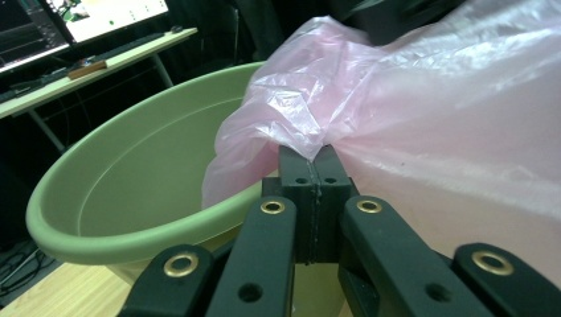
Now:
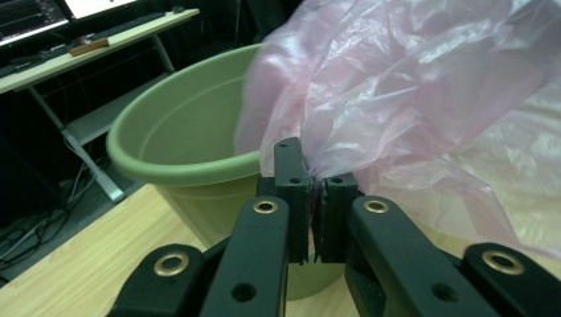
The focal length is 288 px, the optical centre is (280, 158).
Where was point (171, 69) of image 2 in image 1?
[172, 87]
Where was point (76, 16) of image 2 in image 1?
[76, 40]
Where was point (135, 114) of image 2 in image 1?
[82, 156]
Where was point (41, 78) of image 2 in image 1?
[40, 102]
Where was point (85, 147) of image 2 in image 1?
hidden
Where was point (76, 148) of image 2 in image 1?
hidden
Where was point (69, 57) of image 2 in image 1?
[68, 80]
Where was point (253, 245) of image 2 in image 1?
on the gripper
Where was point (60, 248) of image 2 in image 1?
[27, 293]
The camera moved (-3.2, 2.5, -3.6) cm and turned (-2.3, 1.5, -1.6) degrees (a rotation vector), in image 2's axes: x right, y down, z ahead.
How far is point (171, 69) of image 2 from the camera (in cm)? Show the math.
In image 1: (172, 87)
Lens distortion: small
Without the rotation = (172, 87) rotated by (2.3, -1.5, 1.6) degrees = (164, 71)
Parallax in x = 164 - 171 = -7 px, too small to triangulate
Estimated depth ~ 196.5 cm
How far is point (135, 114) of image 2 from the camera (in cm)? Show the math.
In image 1: (82, 156)
Lens distortion: small
Without the rotation = (82, 156) rotated by (2.3, -1.5, 1.6) degrees = (71, 139)
Parallax in x = 71 - 135 = -64 px
Pixels from centre = 71 - 280 = -209 px
Depth = (focal length * move right - pixels from centre * move ahead) / parallax = (288 * (-3.2) - (-209) * (-3.6)) / (-64) = (-921.6 - 752.4) / (-64) = -1674 / (-64) = 26.2 cm
